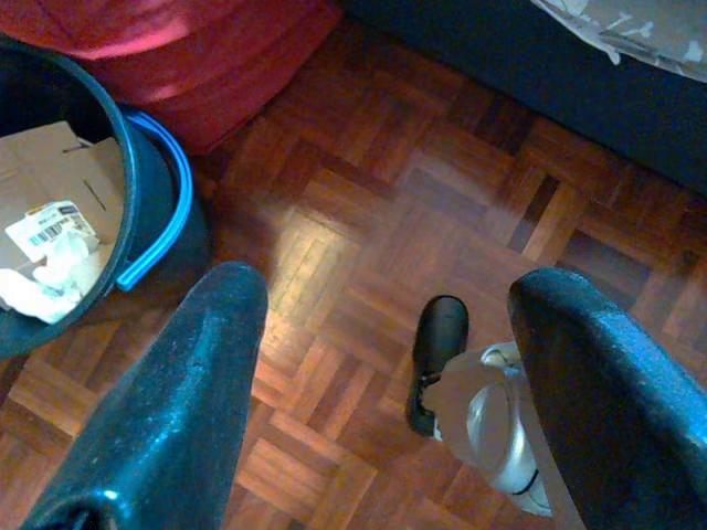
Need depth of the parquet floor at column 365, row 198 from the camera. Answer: 26.3 inches.
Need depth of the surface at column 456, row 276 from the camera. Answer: 25.6 inches.
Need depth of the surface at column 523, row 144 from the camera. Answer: 26.1 inches.
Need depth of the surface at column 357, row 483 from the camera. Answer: 25.0 inches.
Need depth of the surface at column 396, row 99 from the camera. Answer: 26.6 inches.
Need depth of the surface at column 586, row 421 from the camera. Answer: 2.8 inches.
